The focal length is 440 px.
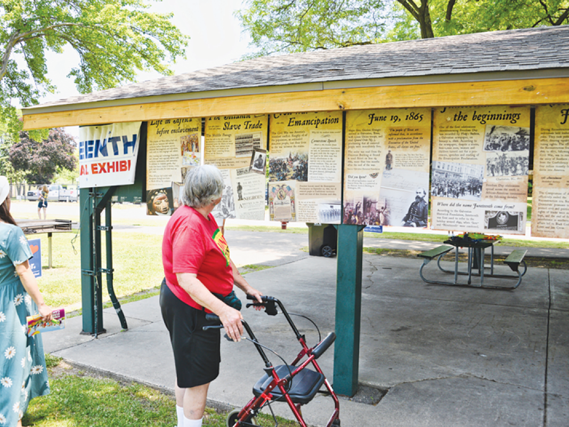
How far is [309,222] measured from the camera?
3807 mm

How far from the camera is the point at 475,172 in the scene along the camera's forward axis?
10.8 feet

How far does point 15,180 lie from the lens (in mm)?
50826

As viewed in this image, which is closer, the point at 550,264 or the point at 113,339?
the point at 113,339

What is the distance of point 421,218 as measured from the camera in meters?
3.40

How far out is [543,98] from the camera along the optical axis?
2.83 m

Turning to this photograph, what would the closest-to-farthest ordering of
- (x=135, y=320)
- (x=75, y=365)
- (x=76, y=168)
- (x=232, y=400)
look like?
(x=232, y=400) < (x=75, y=365) < (x=135, y=320) < (x=76, y=168)

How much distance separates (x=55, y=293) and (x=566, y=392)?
7002mm

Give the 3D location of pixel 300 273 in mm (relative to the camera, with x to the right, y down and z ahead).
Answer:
(338, 1307, 9659)

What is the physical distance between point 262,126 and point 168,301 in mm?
2032

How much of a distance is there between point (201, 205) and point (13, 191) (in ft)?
200

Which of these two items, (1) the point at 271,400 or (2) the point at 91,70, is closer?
(1) the point at 271,400

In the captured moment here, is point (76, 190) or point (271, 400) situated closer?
point (271, 400)

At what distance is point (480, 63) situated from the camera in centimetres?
327

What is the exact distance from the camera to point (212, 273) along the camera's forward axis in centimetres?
252

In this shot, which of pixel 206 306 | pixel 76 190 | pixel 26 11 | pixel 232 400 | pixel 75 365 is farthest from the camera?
pixel 76 190

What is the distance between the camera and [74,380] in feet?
12.9

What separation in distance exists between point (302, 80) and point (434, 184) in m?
1.29

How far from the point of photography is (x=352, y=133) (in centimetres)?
368

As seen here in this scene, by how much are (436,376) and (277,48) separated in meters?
19.0

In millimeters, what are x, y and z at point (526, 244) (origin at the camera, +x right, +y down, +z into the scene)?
(8209, 1068, 15303)

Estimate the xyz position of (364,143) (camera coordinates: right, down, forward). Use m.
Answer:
(0.65, -0.57, 3.64)

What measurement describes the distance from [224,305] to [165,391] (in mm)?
1980
